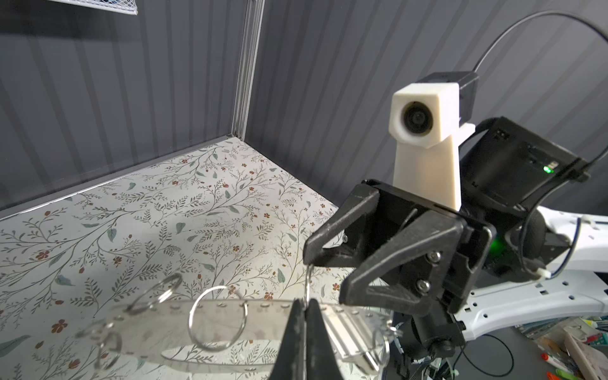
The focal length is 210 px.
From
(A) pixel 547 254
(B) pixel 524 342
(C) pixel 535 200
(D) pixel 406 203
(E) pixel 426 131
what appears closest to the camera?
(E) pixel 426 131

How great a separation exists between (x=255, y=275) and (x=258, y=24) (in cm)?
67.6

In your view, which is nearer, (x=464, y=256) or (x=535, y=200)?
(x=464, y=256)

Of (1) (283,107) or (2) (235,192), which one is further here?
(1) (283,107)

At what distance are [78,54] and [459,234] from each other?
2.054 feet

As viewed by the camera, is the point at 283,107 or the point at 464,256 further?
the point at 283,107

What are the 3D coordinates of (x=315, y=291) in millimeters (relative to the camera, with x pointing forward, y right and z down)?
(483, 27, 215)

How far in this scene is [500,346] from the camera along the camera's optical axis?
536 mm

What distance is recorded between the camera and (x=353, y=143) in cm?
66.6

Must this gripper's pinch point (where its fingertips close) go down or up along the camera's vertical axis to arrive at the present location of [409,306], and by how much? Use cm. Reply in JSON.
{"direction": "down", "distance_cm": 2.1}

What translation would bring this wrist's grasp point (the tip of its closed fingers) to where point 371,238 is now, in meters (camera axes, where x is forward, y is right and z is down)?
(0.094, 0.060, -0.011)

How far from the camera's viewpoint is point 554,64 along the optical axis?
0.41 meters

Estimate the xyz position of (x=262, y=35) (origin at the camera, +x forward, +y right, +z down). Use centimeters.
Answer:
(67.3, -13.2, -45.6)

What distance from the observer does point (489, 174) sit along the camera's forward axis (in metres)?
0.18

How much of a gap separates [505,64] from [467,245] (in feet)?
1.68

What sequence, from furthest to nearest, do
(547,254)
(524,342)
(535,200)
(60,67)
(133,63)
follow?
(524,342) > (133,63) > (60,67) > (547,254) > (535,200)

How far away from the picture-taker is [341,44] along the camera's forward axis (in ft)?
1.88

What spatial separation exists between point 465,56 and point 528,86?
0.440 ft

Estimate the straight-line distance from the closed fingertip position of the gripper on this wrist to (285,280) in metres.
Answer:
0.41

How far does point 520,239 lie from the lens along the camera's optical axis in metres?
0.20

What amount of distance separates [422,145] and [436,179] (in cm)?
2.9

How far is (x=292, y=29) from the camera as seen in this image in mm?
621

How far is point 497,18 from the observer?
42.2cm

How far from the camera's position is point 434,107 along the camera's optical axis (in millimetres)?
124

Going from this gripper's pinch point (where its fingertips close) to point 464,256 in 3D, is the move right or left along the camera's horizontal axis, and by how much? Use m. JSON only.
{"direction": "right", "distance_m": 0.109}

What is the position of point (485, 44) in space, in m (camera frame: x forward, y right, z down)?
(0.443, 0.378, -0.283)

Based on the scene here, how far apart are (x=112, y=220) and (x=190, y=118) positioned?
348 millimetres
